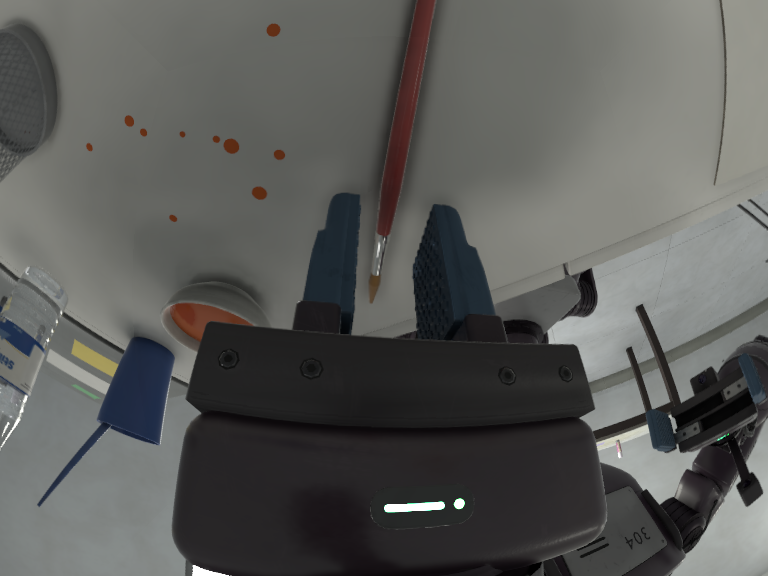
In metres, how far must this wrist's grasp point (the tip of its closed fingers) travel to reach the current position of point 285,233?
0.067

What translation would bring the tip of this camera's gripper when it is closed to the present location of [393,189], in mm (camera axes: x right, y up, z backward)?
(2, 21, -6)

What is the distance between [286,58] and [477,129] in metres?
0.083

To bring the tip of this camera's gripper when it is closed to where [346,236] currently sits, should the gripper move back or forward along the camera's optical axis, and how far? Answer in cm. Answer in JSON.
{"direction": "back", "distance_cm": 3.2}

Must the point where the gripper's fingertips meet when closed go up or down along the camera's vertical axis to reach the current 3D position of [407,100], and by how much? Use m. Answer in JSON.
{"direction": "up", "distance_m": 0.048}

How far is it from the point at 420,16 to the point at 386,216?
90mm

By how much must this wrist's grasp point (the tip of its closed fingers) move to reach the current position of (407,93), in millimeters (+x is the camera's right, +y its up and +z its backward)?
(7, 50, 27)

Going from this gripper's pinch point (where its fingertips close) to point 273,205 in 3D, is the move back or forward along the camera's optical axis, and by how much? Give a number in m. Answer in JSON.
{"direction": "forward", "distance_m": 0.022}

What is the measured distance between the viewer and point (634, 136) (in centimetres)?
11.1

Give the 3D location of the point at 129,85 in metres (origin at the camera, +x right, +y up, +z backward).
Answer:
(-0.114, 0.090, -0.090)

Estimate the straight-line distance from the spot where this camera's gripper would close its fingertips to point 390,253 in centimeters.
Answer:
5.0

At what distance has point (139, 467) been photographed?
135.7 cm

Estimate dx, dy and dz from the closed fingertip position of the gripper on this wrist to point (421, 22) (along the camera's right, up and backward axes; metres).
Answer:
(0.011, 0.068, 0.048)

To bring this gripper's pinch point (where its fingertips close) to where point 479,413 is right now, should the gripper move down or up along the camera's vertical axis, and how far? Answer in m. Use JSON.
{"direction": "down", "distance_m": 0.048}

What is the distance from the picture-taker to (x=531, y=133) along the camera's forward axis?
0.119 meters

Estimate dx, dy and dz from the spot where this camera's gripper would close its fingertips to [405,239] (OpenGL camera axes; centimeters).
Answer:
(0.9, 0.5, -4.2)

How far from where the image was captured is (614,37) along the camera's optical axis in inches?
3.03

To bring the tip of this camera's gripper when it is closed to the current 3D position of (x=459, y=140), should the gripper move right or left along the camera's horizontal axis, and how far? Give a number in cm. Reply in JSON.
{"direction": "right", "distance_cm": 3.0}

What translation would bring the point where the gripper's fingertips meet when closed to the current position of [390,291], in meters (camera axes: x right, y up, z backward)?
(0.002, -0.024, -0.077)
